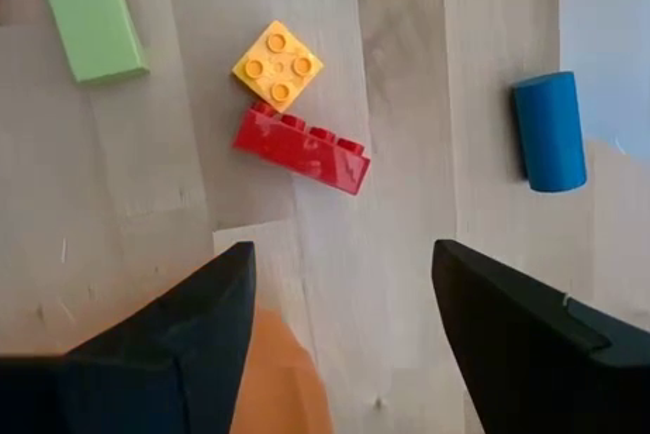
- Would 'it's to the left of the blue cylinder @ (550, 130)' be a correct hint for locating the yellow square block @ (277, 68) in this photo?
- yes
- Which edge of the photo, left or right, is the blue cylinder @ (550, 130) nearer to?
- right
